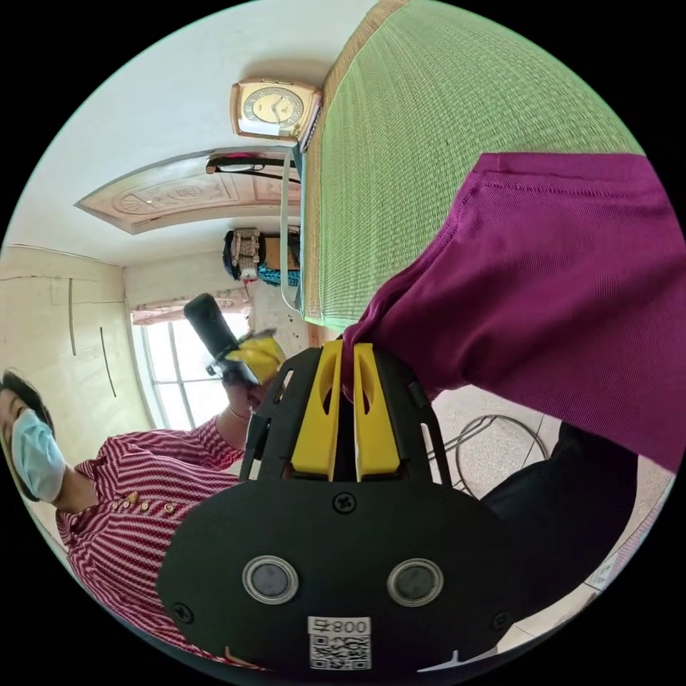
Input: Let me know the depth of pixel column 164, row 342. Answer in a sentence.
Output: Pixel column 164, row 342 is at a depth of 236 cm.
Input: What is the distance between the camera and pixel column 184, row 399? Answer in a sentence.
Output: Measured from the camera, pixel column 184, row 399 is 258 cm away.
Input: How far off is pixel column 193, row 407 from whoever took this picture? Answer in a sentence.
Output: The camera sees pixel column 193, row 407 at a depth of 265 cm.
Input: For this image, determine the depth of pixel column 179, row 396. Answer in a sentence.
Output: From where the picture was taken, pixel column 179, row 396 is about 255 cm away.
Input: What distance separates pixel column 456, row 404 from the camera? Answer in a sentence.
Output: From the viewpoint of this photo, pixel column 456, row 404 is 77 cm away.
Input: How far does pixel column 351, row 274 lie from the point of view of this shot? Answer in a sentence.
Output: Pixel column 351, row 274 is at a depth of 36 cm.
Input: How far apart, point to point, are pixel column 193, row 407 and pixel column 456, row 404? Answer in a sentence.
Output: Pixel column 193, row 407 and pixel column 456, row 404 are 352 cm apart.
